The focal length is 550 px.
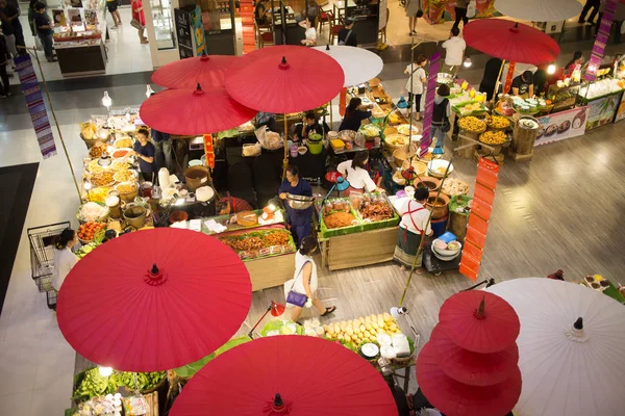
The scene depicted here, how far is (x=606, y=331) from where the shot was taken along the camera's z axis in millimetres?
4270

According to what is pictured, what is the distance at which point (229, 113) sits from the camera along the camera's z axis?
6.50 metres

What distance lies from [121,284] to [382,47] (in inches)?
481

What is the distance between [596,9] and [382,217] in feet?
38.8

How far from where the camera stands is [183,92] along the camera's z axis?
6750 millimetres

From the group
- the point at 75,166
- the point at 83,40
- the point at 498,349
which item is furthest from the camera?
the point at 83,40

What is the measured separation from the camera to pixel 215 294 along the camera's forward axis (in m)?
3.97

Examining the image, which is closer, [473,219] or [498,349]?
[498,349]

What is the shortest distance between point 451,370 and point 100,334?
2.45 metres

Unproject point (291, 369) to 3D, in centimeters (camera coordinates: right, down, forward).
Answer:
(-14, 103, 347)

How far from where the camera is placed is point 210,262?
4215 mm

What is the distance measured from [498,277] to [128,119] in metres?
6.85

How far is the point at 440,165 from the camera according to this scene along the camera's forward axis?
902 centimetres

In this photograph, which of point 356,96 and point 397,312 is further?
point 356,96

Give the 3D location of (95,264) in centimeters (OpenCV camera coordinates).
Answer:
(-161, 42, 405)

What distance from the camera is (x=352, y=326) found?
254 inches

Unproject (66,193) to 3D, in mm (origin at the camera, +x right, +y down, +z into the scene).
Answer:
(-4256, -243, 9461)

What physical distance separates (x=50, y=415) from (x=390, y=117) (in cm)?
715

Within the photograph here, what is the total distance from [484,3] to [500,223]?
9422 mm

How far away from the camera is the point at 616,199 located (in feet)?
30.7

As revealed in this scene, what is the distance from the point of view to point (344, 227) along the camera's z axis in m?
7.59

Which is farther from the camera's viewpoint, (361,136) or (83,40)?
(83,40)

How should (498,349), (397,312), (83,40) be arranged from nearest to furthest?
(498,349)
(397,312)
(83,40)
